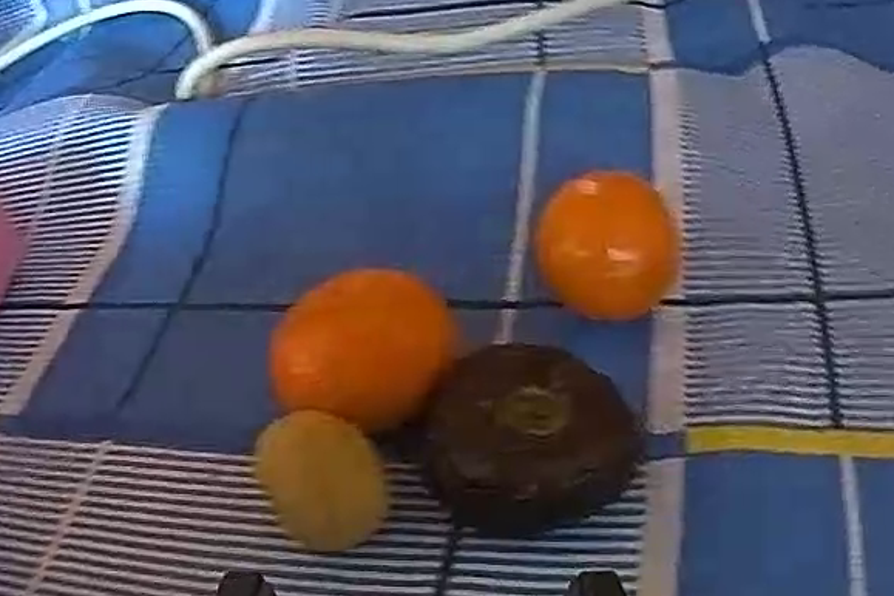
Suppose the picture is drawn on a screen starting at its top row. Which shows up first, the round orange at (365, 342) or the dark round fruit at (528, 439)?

The round orange.

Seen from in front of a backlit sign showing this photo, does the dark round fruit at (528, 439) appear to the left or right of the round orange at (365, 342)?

Right.

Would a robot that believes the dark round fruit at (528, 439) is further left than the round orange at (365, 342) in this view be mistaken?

Yes.

